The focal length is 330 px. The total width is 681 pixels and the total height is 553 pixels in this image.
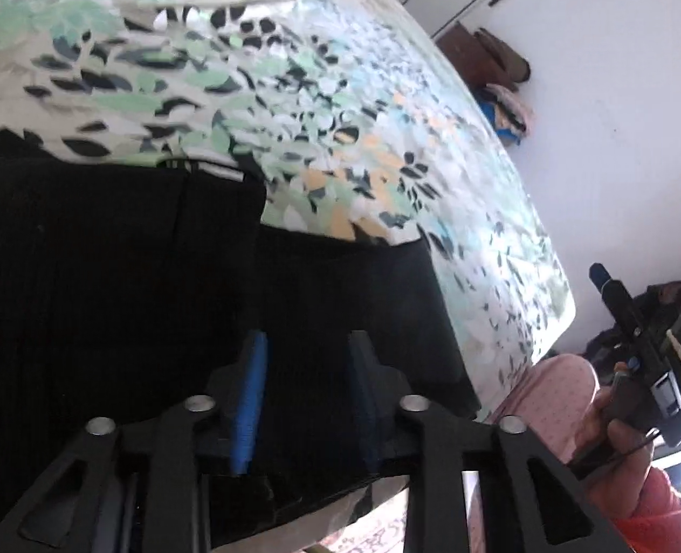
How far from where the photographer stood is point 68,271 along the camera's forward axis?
130 millimetres

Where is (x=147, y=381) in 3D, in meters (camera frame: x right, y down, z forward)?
(-0.092, 0.053, 0.136)

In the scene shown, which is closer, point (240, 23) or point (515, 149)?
point (240, 23)

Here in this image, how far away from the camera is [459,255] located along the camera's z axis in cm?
42.0

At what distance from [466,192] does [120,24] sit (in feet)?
1.85

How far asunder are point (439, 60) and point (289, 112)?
852 millimetres

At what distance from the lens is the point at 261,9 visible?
37.9cm

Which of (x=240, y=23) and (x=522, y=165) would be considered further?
(x=522, y=165)

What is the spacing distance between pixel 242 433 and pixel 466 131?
795mm

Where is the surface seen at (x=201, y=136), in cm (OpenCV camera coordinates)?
(-11.5, -11.7, 24.4)

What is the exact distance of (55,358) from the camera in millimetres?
113

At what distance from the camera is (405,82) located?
57.8 centimetres

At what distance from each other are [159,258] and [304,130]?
0.755 feet

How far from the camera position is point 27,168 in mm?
122

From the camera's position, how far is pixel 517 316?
47.8 centimetres

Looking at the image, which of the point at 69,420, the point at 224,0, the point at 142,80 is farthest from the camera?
the point at 224,0

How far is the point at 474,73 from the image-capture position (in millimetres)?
1647

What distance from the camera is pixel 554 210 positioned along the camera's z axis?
1.85 meters

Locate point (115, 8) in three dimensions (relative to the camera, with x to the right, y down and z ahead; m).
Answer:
(-0.249, -0.308, 0.220)

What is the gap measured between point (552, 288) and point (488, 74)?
1.67m

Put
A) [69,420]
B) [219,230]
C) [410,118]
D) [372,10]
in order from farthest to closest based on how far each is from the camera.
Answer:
1. [372,10]
2. [410,118]
3. [219,230]
4. [69,420]

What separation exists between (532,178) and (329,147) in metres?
2.13

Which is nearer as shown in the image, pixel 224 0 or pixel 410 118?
pixel 224 0
